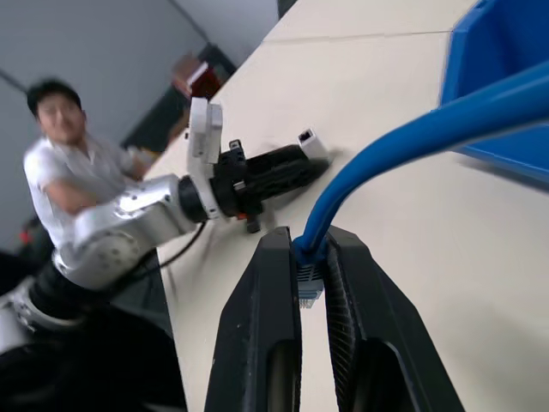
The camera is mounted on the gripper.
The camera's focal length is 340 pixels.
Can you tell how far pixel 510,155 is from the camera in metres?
Approximately 0.175 metres.
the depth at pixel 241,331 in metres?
Somewhere near 0.060 metres.
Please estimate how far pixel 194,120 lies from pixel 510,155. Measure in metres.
Best guess: 0.202 metres.
